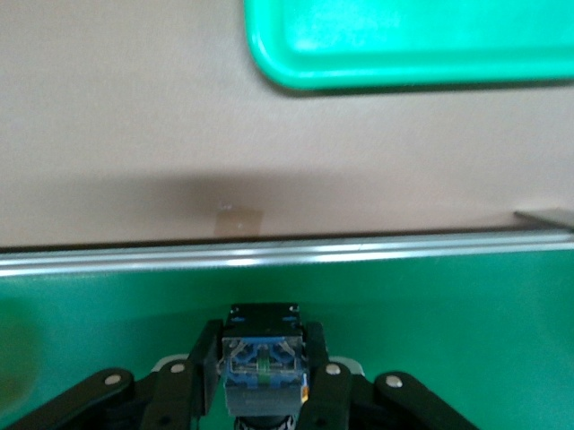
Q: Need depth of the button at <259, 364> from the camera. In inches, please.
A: The range from the camera to the button at <259, 364> is 5.4 in.
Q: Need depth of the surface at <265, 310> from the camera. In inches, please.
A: The range from the camera to the surface at <265, 310> is 6.2 in.
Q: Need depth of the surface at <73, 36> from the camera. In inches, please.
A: The range from the camera to the surface at <73, 36> is 7.8 in.
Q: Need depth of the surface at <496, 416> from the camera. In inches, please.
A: The range from the camera to the surface at <496, 416> is 7.4 in.
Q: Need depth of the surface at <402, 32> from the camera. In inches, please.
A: The range from the camera to the surface at <402, 32> is 8.2 in.
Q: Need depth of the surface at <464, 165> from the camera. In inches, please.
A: The range from the camera to the surface at <464, 165> is 9.0 in.
